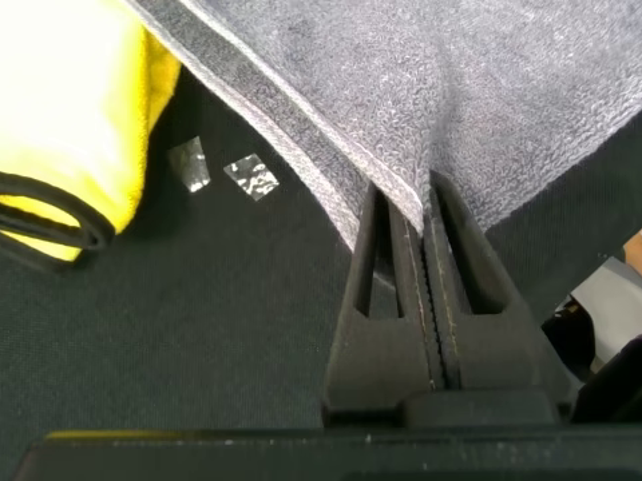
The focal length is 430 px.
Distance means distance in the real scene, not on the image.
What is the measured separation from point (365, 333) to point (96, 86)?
0.652ft

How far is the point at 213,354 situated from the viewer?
25.4 cm

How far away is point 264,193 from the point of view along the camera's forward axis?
254mm

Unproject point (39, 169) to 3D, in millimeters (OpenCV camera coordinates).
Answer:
(-136, -35, 215)

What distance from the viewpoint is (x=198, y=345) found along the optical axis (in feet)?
0.833

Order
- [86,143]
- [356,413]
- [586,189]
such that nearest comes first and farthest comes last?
1. [356,413]
2. [86,143]
3. [586,189]

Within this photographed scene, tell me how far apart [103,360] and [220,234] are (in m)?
0.098

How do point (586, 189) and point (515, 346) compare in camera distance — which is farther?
point (586, 189)

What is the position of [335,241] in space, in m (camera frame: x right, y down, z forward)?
(0.009, 0.000, 0.254)

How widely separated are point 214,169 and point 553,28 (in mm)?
188

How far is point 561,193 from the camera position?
0.826 ft

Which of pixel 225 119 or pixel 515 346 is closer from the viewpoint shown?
pixel 515 346

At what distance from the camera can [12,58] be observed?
0.218 m

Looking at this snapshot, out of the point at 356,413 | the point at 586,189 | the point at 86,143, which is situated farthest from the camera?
the point at 586,189

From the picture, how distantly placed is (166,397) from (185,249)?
0.284ft

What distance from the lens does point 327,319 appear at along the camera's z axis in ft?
0.834

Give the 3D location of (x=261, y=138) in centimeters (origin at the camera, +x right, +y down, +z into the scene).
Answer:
(-3.4, -6.0, 25.4)

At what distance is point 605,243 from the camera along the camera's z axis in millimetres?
252

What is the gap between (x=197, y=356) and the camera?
254 mm

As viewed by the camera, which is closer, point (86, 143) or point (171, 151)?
point (86, 143)

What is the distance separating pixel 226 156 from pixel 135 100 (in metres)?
0.057

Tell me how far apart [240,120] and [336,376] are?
0.207 metres

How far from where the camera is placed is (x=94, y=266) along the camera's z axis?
0.833 feet
